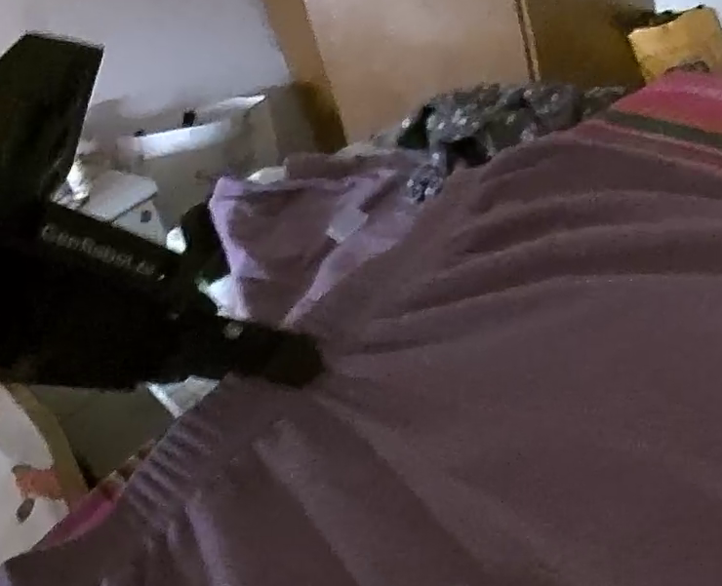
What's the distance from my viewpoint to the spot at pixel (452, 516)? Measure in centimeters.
From the lens, the spot at pixel (452, 516) is about 15 cm away.

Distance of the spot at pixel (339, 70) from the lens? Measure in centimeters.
The depth of the spot at pixel (339, 70) is 119 cm.

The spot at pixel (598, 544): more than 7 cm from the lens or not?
Yes.

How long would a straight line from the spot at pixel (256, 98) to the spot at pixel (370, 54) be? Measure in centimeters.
Taking depth into account, the spot at pixel (256, 98) and the spot at pixel (370, 54) are 41 cm apart.

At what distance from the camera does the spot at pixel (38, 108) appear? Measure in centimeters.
Looking through the camera, the spot at pixel (38, 108) is about 16 cm away.

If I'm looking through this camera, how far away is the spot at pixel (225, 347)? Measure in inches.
Looking through the camera, the spot at pixel (225, 347) is about 8 in away.

